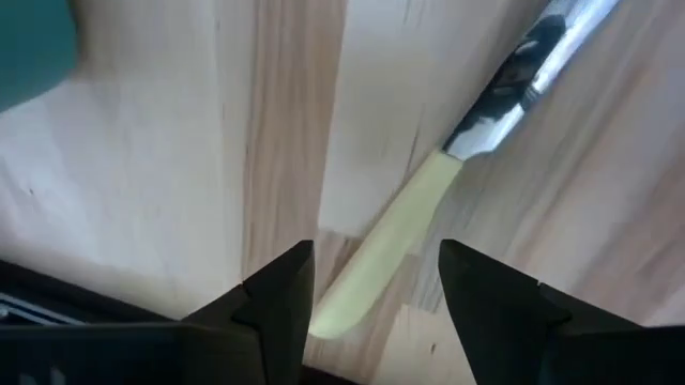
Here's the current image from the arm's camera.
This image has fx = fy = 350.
**The distance from the gripper fingertips to the knife at pixel 429,203 is what? Measure in meters. Roughly is fine. Number only.**
0.03

